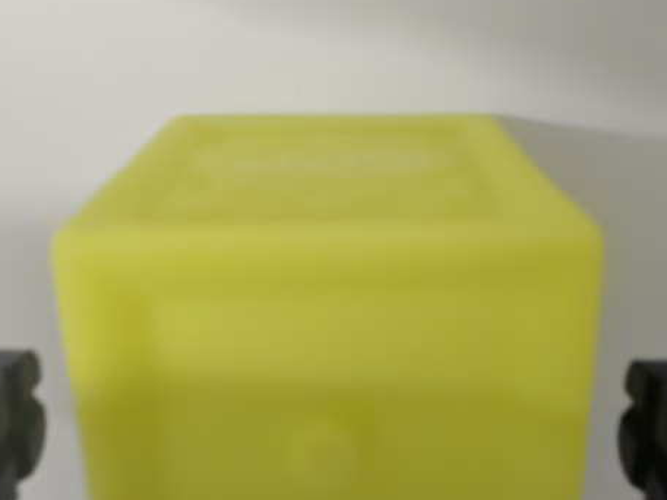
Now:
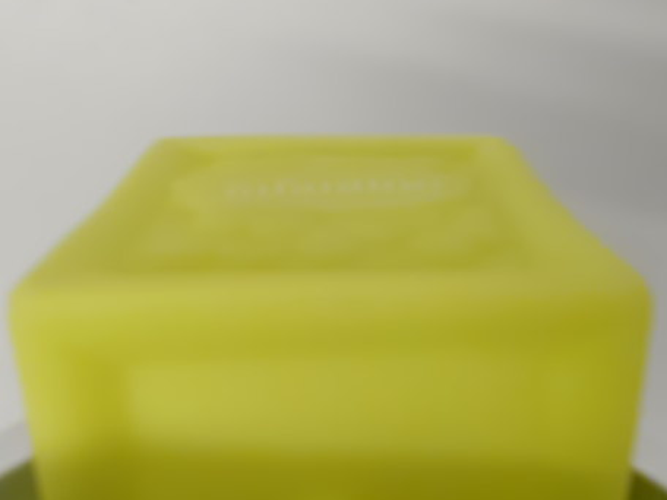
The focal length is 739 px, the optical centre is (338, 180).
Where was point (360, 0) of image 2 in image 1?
[384, 59]
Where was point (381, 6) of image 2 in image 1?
[442, 74]
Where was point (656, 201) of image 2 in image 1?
out of view
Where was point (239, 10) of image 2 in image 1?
[39, 88]
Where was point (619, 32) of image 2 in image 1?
out of view
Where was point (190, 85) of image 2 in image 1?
out of view
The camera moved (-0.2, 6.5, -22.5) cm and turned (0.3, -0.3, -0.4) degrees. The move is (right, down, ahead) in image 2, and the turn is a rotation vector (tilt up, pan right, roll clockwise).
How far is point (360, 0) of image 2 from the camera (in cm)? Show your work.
Match in image 1: (384, 59)
Lens distortion: small
Without the rotation = (384, 59) rotated by (-0.3, 0.3, 0.4) degrees = (389, 63)
Shift in y = 63 - 0 = 63 px
Pixels from centre = 63 - 180 = -117 px
Depth = (focal length × move down - pixels from centre × move ahead) / shift = (739 × 6.5 - (-117) × (-22.5)) / 63 = (4803.5 - 2632.5) / 63 = 2171 / 63 = 34.5 cm
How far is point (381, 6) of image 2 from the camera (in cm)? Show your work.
Match in image 1: (442, 74)
Lens distortion: small
Without the rotation = (442, 74) rotated by (-0.3, 0.3, 0.4) degrees = (447, 79)
Shift in y = 79 - 6 = 73 px
Pixels from centre = 79 - 180 = -101 px
Depth = (focal length × move down - pixels from centre × move ahead) / shift = (739 × 6.5 - (-101) × (-22.5)) / 73 = (4803.5 - 2272.5) / 73 = 2531 / 73 = 34.7 cm
